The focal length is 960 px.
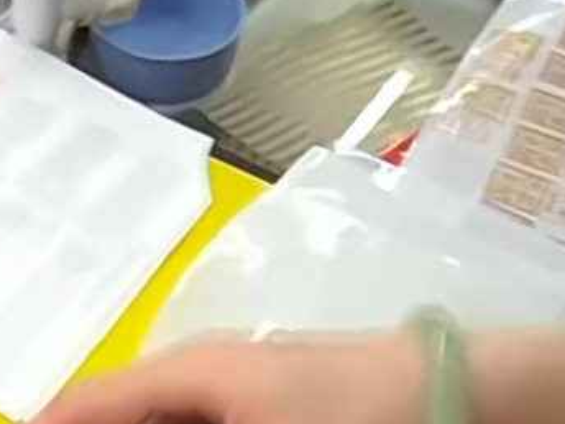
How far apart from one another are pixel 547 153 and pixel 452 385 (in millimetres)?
318

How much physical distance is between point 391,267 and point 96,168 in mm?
173

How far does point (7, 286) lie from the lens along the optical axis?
1.603 ft

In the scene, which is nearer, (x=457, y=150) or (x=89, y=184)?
(x=89, y=184)

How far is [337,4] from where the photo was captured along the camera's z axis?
32.95 inches

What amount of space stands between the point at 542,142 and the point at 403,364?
329 millimetres

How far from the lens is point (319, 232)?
54.2cm

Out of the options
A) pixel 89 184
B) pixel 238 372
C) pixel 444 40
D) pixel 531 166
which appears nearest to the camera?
pixel 238 372

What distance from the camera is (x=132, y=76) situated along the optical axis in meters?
0.649

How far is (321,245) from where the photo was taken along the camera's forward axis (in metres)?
0.540

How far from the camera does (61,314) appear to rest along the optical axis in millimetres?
486

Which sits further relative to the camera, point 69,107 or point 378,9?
point 378,9

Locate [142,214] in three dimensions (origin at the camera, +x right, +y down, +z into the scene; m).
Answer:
(-0.077, 0.001, 0.523)

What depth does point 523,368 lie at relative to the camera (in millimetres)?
350

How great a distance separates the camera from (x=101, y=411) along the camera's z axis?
0.316m

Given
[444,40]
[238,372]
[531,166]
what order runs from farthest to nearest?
1. [444,40]
2. [531,166]
3. [238,372]

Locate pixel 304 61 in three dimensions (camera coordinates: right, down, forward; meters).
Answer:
(0.016, -0.120, 0.786)

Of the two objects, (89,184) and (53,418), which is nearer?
(53,418)

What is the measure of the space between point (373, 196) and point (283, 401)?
0.863 feet

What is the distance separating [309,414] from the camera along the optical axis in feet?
1.028

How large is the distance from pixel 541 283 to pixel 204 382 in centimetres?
28.2

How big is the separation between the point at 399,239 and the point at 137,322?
15.6cm

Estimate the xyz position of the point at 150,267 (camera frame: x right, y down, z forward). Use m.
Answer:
(-0.071, 0.029, 0.509)
